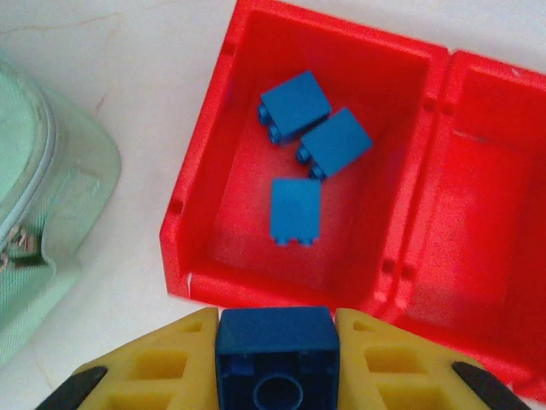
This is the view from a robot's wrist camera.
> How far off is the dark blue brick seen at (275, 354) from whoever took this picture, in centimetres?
About 7.3 cm.
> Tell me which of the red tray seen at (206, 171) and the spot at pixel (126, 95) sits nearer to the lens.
The red tray seen at (206, 171).
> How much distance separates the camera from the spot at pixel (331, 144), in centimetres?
About 22.0 cm.
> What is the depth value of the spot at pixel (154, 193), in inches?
About 9.9 in.
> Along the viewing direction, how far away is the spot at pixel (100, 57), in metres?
About 0.259 m.
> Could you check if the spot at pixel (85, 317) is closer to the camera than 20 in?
Yes.
